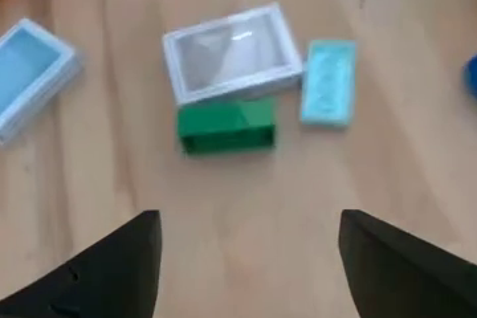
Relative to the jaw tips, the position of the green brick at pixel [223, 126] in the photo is higher.
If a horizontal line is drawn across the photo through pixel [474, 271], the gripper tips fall above it.
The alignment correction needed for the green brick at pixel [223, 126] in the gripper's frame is 0.1 centimeters left and 2.4 centimeters down.
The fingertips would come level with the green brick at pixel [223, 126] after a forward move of 16.5 centimeters.
